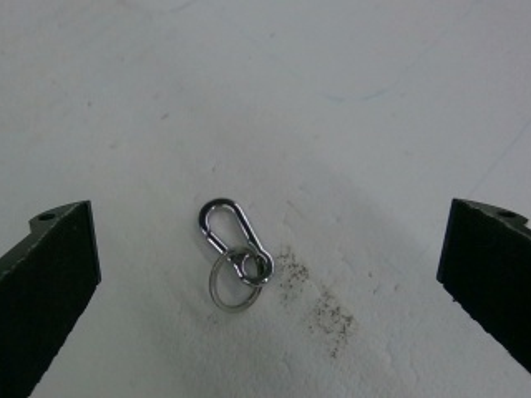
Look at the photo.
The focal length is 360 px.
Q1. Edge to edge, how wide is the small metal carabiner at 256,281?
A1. I'd put it at 2.0 centimetres.

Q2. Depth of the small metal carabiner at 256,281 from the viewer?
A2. It's about 17.0 centimetres away.

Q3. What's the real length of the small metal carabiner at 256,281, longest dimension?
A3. around 4.8 centimetres

